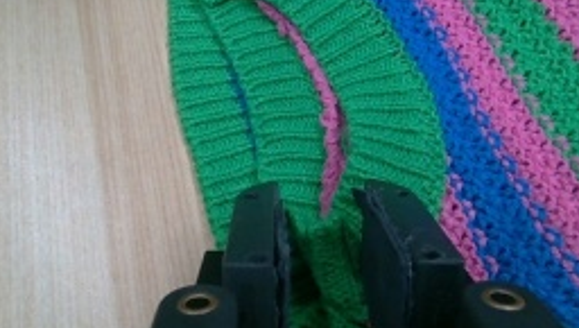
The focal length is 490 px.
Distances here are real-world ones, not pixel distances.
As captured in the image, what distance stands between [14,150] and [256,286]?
0.293 ft

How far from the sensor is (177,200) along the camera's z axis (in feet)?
0.400

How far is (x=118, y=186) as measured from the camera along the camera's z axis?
12.3 cm

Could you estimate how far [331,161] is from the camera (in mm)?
109

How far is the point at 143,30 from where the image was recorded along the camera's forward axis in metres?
0.150

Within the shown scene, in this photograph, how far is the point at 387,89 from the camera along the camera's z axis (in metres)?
0.115

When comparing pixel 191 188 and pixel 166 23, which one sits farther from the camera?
pixel 166 23

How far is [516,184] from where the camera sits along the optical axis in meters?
0.098

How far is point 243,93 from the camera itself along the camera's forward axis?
0.447 ft

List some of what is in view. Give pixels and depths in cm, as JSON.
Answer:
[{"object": "green rib", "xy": [301, 87], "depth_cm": 13.6}]

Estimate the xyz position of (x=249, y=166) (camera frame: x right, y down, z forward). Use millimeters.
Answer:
(-9, 1, 109)

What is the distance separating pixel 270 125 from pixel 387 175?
0.098 ft

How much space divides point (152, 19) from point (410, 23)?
77mm

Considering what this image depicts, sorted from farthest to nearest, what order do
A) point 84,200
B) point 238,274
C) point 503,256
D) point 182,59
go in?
point 182,59 > point 84,200 > point 503,256 > point 238,274

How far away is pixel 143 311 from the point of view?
0.108 m

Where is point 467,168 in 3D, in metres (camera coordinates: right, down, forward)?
(0.037, 0.001, 0.102)

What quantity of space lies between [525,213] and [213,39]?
96 millimetres

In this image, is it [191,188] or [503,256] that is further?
[191,188]
